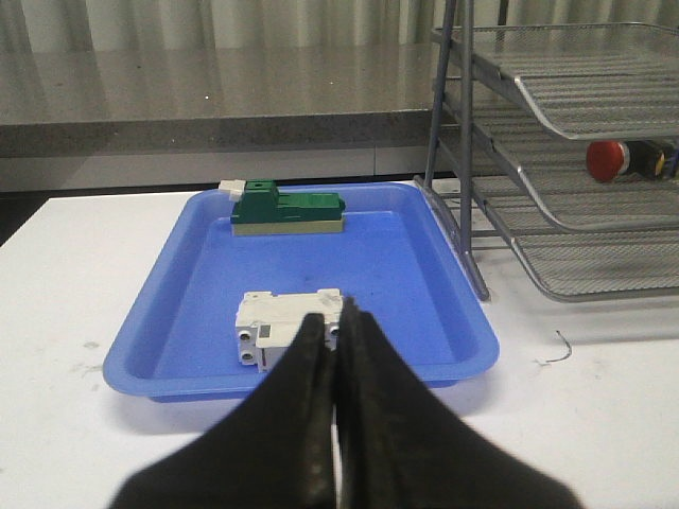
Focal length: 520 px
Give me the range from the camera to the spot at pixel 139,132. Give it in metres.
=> 0.641m
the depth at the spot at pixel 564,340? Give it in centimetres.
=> 39.6cm
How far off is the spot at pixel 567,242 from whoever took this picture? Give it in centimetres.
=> 51.6cm
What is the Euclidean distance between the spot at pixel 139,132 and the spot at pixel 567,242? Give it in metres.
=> 0.504m
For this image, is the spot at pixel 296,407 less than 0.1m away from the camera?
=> yes
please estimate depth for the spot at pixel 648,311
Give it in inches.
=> 16.8in
